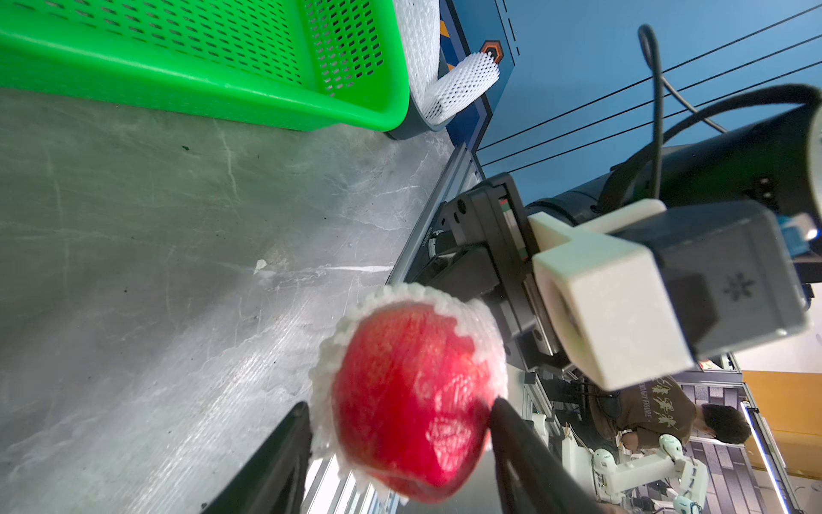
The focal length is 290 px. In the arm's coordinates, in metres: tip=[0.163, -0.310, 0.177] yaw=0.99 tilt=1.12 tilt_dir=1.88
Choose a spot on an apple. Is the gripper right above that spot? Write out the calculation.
Apple: pixel (409, 401)
Where the gripper would land: (402, 415)
Offset right in the image ≈ -0.004 m
Offset up in the image ≈ 0.004 m
Image right, in the arm's axes = (cos(yaw), sin(yaw)) = (cos(0.99), sin(0.99)) = (0.549, 0.836)
Image up, in the arm's axes = (-sin(yaw), cos(yaw)) = (-0.836, 0.549)
Move = offset right × image right + offset up × image up = -0.004 × (0.549, 0.836) + 0.004 × (-0.836, 0.549) = (-0.006, -0.001) m
New position = tip + move = (0.163, -0.310) + (-0.006, -0.001) = (0.157, -0.311) m
Length of the move = √((-0.006)² + (-0.001)²) = 0.006 m
Lined up (within 0.02 m)? 0.006 < 0.02, so yes
